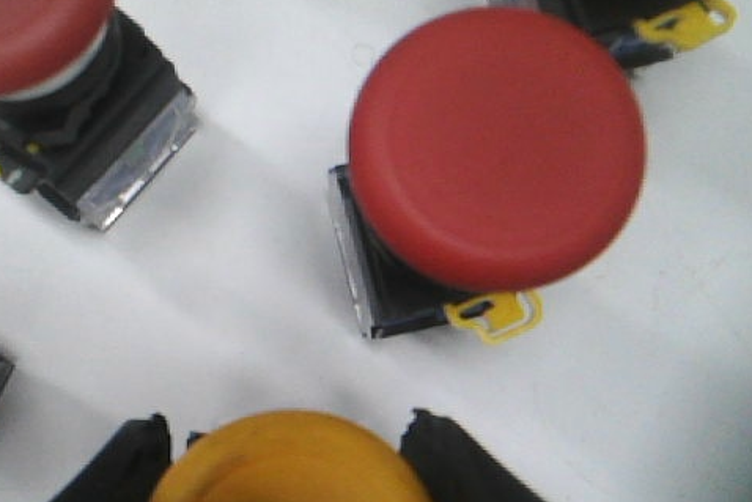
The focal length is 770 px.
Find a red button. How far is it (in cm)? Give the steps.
Pixel: (496, 139)
Endpoints: (350, 149), (644, 149)
Size in pixels = 644 - 350 = 294 px
True size ~ 3.8 cm
Distance from the camera = focal length * true size / size in pixels = 770 * 3.8 / 294 = 10.0 cm
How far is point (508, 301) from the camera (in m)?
0.135
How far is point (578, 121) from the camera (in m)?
0.099
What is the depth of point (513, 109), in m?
0.100
